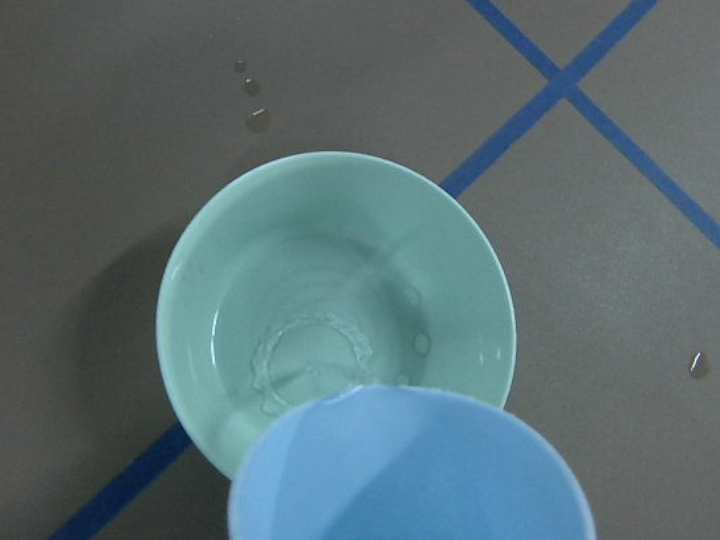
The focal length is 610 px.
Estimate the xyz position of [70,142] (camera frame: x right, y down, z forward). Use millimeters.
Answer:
(-116, -51, 242)

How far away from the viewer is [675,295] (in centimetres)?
28.3

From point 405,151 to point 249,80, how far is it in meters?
0.075

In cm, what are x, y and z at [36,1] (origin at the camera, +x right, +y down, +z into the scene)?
(-13.7, -11.4, 25.3)

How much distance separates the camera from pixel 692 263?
28.9 centimetres

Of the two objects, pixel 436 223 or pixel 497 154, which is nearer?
pixel 436 223

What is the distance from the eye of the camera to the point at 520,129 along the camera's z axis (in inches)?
11.34

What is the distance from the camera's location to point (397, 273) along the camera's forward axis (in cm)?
24.6

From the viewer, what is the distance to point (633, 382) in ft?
0.877

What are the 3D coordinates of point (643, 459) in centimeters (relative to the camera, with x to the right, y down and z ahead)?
(11.8, 7.9, 25.9)

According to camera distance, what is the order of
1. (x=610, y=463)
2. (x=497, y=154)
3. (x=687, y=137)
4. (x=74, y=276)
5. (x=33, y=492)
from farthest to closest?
(x=687, y=137) → (x=497, y=154) → (x=610, y=463) → (x=74, y=276) → (x=33, y=492)

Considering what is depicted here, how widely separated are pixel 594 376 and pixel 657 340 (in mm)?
36

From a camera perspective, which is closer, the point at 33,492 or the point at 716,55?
the point at 33,492

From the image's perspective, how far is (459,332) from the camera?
0.760ft

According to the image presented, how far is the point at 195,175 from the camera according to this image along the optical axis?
0.817ft

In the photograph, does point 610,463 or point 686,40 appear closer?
point 610,463

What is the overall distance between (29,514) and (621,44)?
1.095 feet

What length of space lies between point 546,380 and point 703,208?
0.400 feet

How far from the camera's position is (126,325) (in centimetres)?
22.9

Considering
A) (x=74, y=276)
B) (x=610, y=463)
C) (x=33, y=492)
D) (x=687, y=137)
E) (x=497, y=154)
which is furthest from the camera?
(x=687, y=137)

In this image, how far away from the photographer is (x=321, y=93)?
27.1cm

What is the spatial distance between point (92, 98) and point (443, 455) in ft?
0.653

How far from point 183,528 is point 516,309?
0.515ft
